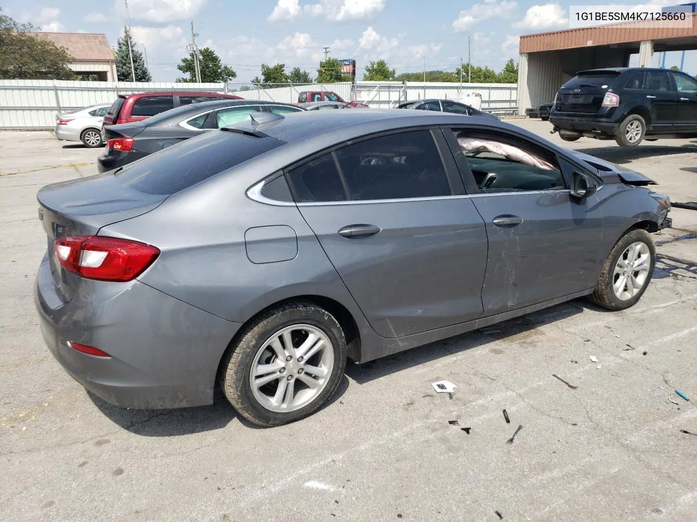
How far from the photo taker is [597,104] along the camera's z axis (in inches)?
495

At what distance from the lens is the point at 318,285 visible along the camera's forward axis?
2.94 meters

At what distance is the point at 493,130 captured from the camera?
3.80m

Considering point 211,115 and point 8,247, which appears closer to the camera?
point 8,247

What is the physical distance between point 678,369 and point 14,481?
3948 mm

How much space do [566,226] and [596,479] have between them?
1883 mm

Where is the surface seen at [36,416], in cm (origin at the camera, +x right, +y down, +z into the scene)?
(-177, 88, 318)

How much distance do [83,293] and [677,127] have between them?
47.3 feet

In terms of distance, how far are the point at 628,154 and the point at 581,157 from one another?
1126 centimetres

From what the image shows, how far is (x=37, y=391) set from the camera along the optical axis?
3445mm

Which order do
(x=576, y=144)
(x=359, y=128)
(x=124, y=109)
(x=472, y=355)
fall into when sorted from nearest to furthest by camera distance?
(x=359, y=128) → (x=472, y=355) → (x=124, y=109) → (x=576, y=144)

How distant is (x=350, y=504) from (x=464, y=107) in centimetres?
1754

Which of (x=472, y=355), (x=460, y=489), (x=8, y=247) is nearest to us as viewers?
(x=460, y=489)

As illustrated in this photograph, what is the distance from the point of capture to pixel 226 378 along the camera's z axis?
2863 millimetres

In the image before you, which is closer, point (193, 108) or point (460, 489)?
point (460, 489)

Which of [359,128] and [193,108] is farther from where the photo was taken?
[193,108]

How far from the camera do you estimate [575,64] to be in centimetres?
3466

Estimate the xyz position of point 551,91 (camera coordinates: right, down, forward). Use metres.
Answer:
(12.19, -10.19, 33.78)

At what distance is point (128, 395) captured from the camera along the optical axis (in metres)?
2.70

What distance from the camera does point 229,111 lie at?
941 centimetres

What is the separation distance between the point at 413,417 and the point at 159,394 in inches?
54.6

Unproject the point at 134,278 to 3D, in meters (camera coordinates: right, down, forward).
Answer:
(-0.97, 0.08, 2.56)

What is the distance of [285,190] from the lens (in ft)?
9.71
